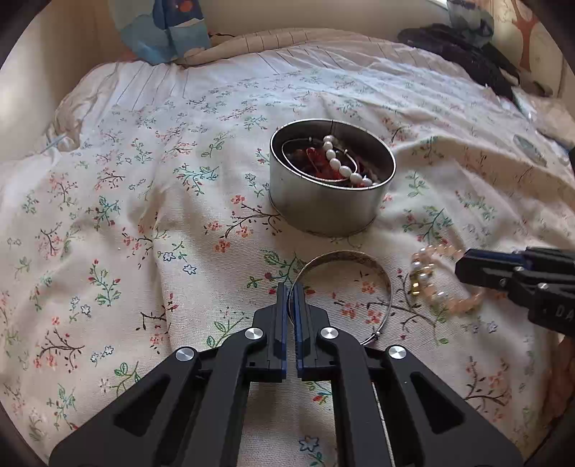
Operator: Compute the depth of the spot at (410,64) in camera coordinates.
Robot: 49.6 centimetres
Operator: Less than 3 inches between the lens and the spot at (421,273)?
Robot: no
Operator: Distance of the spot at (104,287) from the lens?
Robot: 14.3 centimetres
